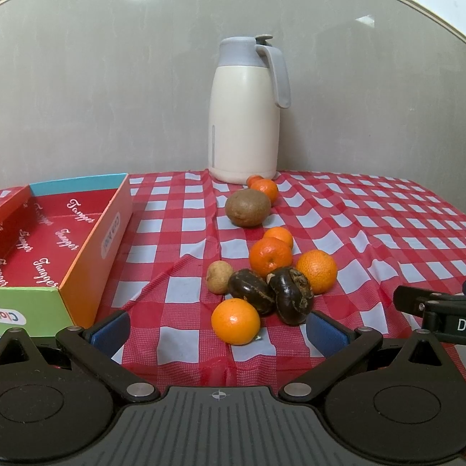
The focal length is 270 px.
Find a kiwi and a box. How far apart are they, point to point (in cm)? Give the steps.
Kiwi: at (248, 208), depth ≈ 31.4 cm
Box: at (33, 266), depth ≈ 25.1 cm
Offset in the image plane ≈ 25.3 cm
Depth offset = 31.4 - 25.1 = 6.3 cm
Straight-line distance = sqrt(offset in the image plane^2 + depth offset^2) = sqrt(25.3^2 + 6.3^2) = 26.1 cm
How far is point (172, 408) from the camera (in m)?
0.05
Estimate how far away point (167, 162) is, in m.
0.57
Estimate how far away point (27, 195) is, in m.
0.32
